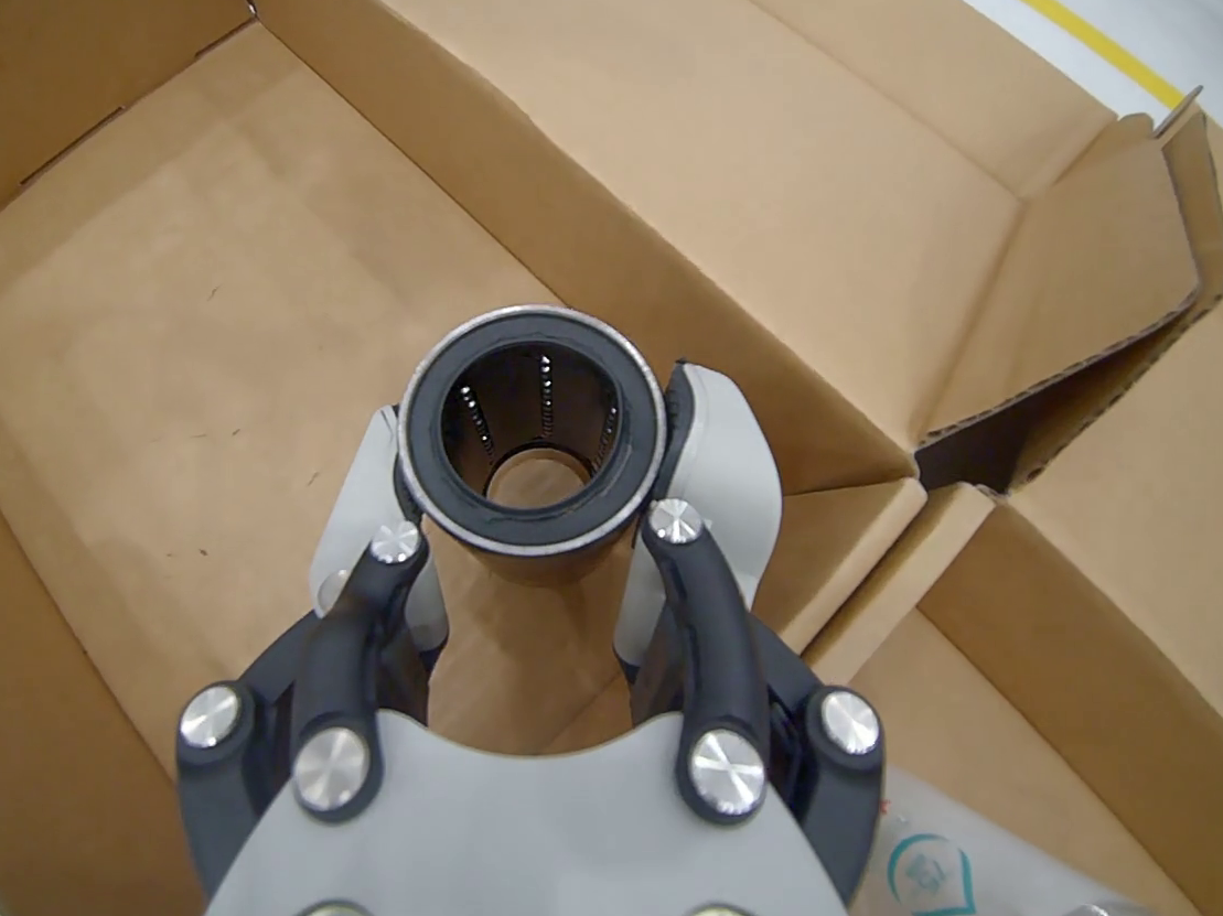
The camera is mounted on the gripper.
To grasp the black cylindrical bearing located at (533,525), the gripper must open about 5 centimeters.
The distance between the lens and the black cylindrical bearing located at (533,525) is 10 centimeters.
